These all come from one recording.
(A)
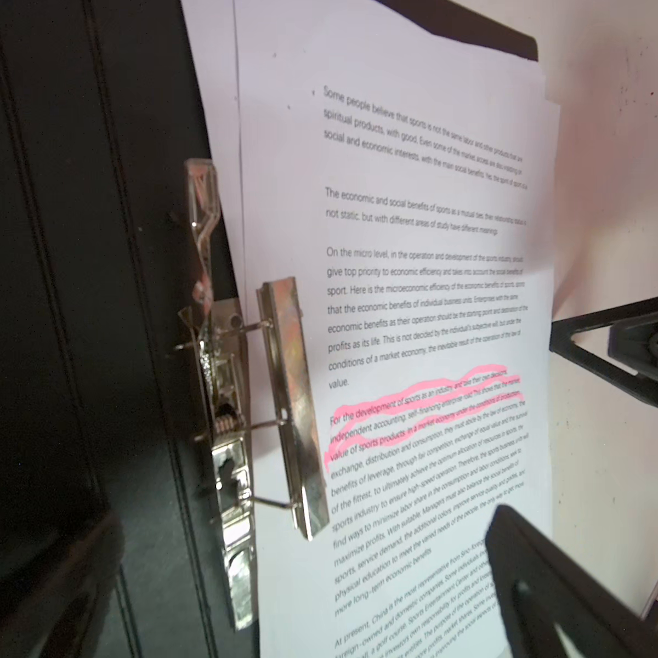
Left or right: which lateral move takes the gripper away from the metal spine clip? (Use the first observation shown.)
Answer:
right
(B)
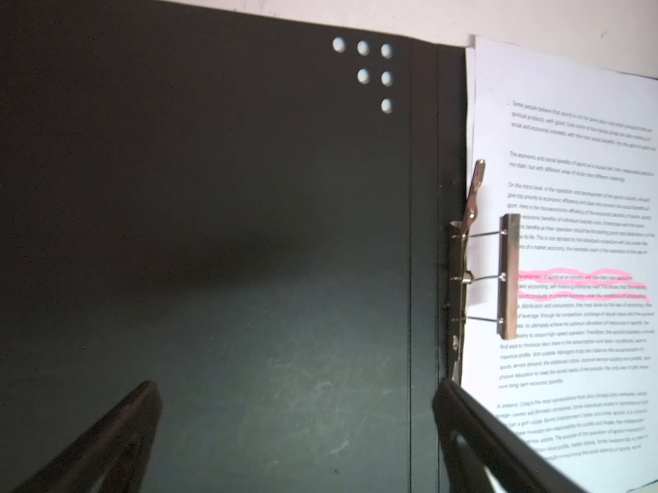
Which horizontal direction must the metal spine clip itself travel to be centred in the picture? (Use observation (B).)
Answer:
left
